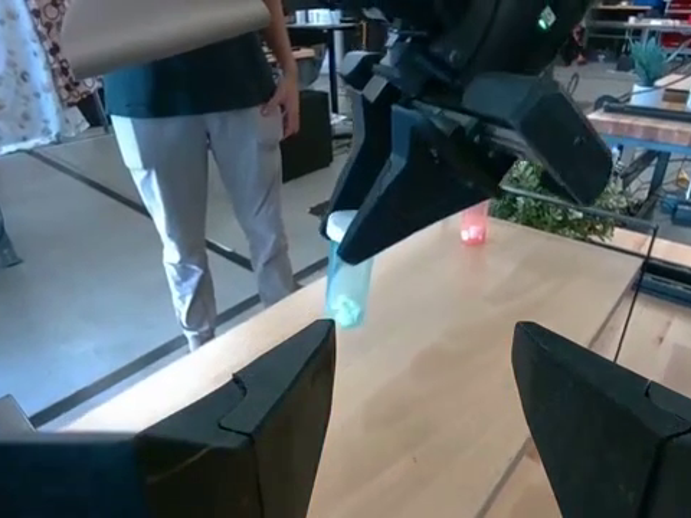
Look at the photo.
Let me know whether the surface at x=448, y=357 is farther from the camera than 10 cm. yep
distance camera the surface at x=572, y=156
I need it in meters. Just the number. 0.166
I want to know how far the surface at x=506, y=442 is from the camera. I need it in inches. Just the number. 8.9
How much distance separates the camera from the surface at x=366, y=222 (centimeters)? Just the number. 21.1
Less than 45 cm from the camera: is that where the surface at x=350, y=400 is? yep
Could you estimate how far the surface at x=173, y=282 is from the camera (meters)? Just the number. 1.502
